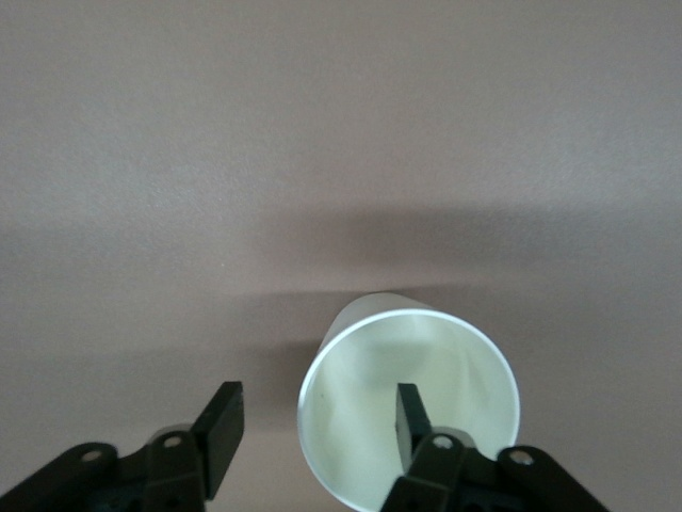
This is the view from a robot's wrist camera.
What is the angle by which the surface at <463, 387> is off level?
89 deg
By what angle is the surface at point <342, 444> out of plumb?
6 deg
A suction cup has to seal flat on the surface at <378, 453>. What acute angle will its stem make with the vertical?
84 deg
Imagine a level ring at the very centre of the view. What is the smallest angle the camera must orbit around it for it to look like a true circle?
7 deg
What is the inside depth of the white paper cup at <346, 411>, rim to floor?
3 in
